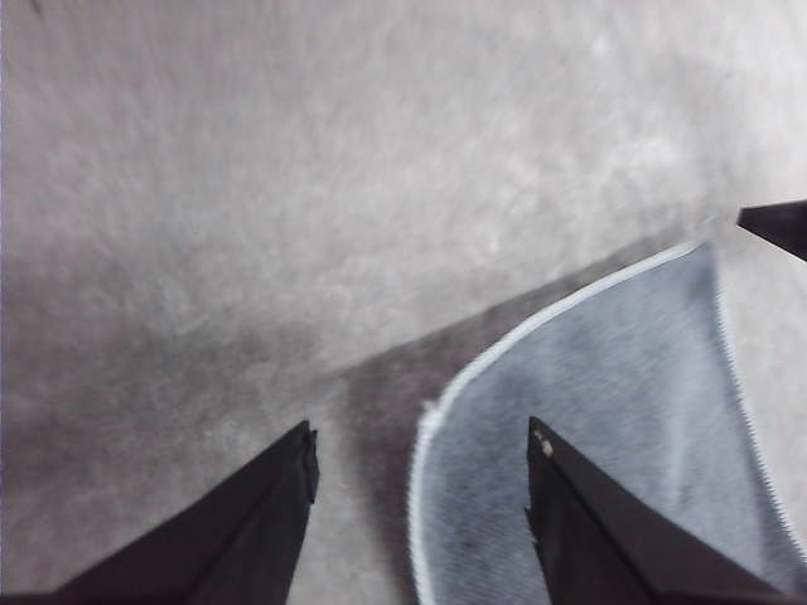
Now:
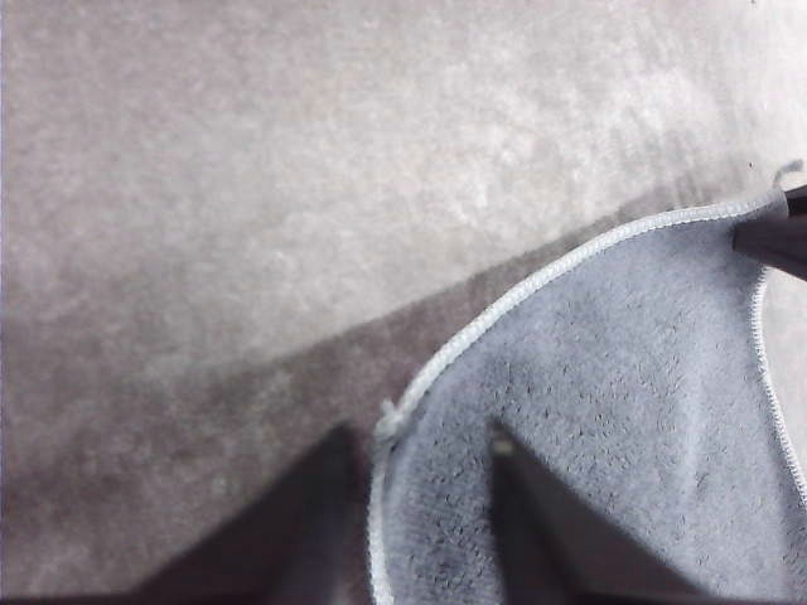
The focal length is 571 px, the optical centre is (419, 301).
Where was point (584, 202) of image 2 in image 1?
[579, 249]
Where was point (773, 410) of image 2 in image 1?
[751, 434]
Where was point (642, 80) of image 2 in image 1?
[628, 146]
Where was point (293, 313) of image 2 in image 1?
[350, 334]
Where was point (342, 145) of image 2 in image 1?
[386, 204]
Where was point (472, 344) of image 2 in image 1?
[493, 363]
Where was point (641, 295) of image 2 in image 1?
[629, 329]
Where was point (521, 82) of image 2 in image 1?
[525, 151]
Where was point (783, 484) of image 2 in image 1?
[761, 502]
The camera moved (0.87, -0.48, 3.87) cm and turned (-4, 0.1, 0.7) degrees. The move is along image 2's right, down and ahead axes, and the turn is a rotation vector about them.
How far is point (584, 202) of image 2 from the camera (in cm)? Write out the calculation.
Same point in image 1: (579, 249)
Lens distortion: small
Corrected for the turn = (579, 249) rotated by (4, -0.1, -0.7) degrees = (578, 207)
Parallax in x = 578 - 584 = -6 px, too small to triangulate
Estimated depth ≈ 22.2 cm
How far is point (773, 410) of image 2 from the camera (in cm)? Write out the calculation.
Same point in image 1: (751, 434)
Lens distortion: small
Corrected for the turn = (751, 434) rotated by (4, -0.1, -0.7) degrees = (747, 388)
Parallax in x = 747 - 773 = -26 px
Pixels from centre = 747 - 419 = 328 px
Depth = (focal length × move right - pixels from centre × move ahead) / parallax = (571 × 0.87 - 328 × 3.87) / (-26) = (496.77 - 1269.36) / (-26) = -772.59 / (-26) = 29.7 cm
